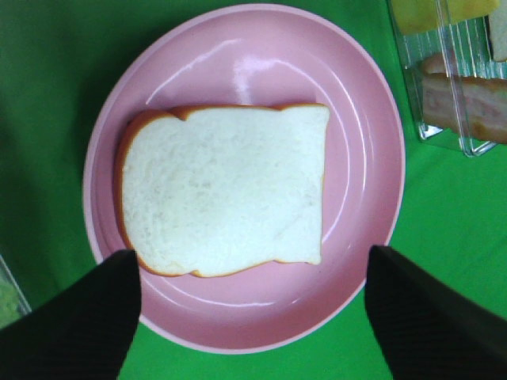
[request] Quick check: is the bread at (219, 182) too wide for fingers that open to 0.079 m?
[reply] yes
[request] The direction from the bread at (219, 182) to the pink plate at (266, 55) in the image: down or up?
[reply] up
